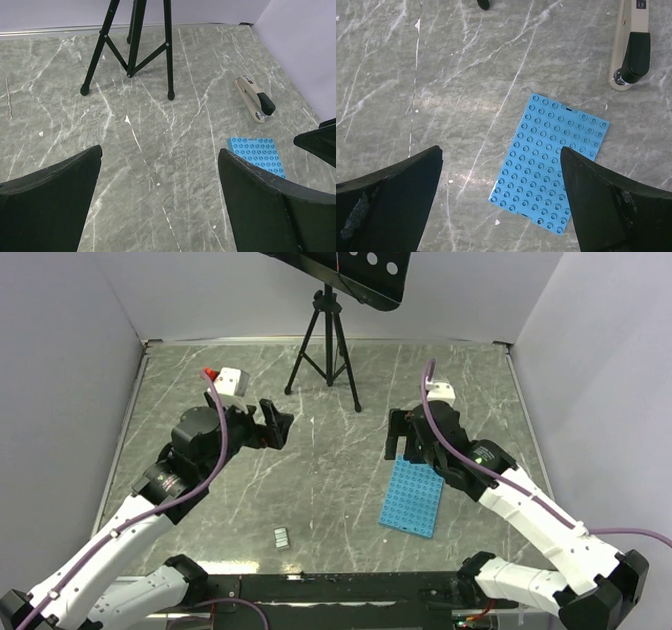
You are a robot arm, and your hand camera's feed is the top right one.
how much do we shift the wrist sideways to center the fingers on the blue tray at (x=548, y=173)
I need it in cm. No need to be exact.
My estimate is 7 cm right.

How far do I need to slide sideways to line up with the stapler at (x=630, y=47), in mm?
169 mm right or so.

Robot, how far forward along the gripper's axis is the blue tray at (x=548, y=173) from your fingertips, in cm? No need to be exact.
Close to 7 cm.

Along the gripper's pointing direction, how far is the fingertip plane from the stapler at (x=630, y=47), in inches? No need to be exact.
Still 7 in.

